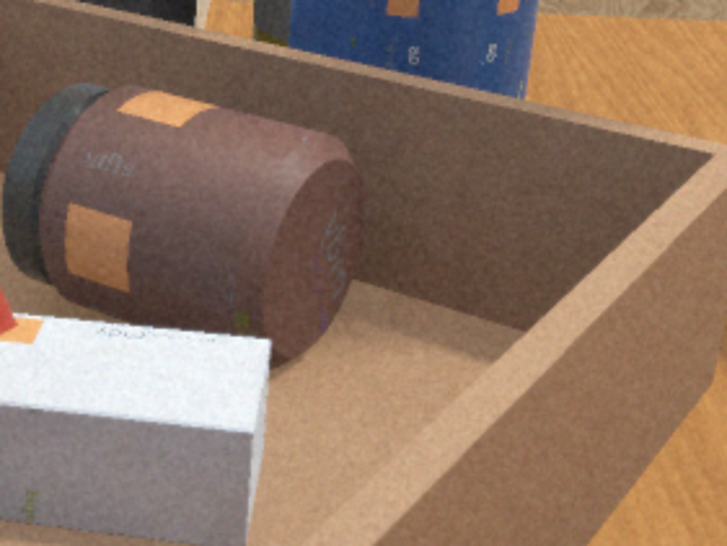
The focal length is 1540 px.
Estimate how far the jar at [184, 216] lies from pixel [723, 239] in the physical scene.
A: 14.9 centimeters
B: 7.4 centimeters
A
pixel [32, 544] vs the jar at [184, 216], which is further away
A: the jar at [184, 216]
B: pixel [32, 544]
A
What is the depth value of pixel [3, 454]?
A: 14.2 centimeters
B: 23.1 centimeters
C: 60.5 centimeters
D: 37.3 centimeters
D
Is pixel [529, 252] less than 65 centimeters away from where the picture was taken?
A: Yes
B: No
A
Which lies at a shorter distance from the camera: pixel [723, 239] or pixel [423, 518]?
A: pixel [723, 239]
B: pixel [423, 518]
B
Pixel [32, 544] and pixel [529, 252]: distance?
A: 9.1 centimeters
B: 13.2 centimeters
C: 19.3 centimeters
C
